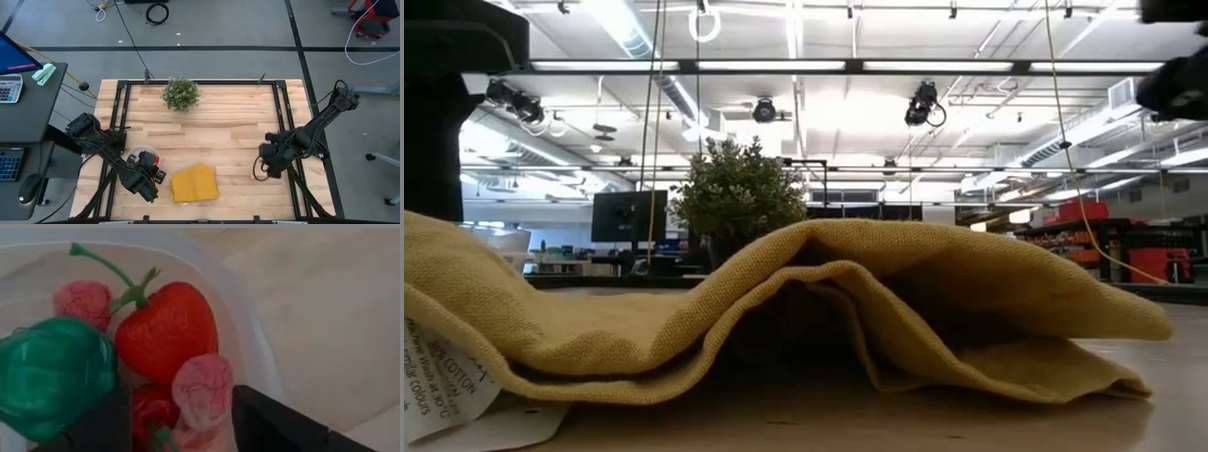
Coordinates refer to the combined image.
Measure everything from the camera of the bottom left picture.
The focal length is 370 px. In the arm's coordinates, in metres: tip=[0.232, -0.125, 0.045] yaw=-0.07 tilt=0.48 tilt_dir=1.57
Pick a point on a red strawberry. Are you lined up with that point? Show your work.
Red strawberry: pixel (164, 331)
Going straight down, the gripper lands at: (180, 403)
Gap right in the picture ≈ -0.005 m
Gap up in the picture ≈ 0.024 m
Picture right, in the arm's axes = (cos(yaw), sin(yaw)) = (cos(-0.07), sin(-0.07)) = (0.998, -0.070)
Picture up, in the arm's axes = (-sin(yaw), cos(yaw)) = (0.070, 0.998)
Move = gap right * picture right + gap up * picture up = -0.005 * (0.998, -0.070) + 0.024 * (0.070, 0.998) = (-0.003, 0.024) m
Target = tip + move = (0.232, -0.125) + (-0.003, 0.024) = (0.229, -0.101) m
Distance to move = sqrt((-0.003)^2 + 0.024^2) = 0.024 m
Lined up (within 0.02 m)? 0.024 >= 0.02, so no
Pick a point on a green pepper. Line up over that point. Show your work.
Green pepper: pixel (43, 374)
Going straight down, the gripper lands at: (180, 403)
Gap right in the picture ≈ -0.045 m
Gap up in the picture ≈ 0.009 m
Picture right, in the arm's axes = (cos(yaw), sin(yaw)) = (cos(-0.07), sin(-0.07)) = (0.998, -0.070)
Picture up, in the arm's axes = (-sin(yaw), cos(yaw)) = (0.070, 0.998)
Move = gap right * picture right + gap up * picture up = -0.045 * (0.998, -0.070) + 0.009 * (0.070, 0.998) = (-0.044, 0.012) m
Target = tip + move = (0.232, -0.125) + (-0.044, 0.012) = (0.188, -0.113) m
Distance to move = sqrt((-0.044)^2 + 0.012^2) = 0.046 m
Lined up already (within 0.02 m)? 0.046 >= 0.02, so no
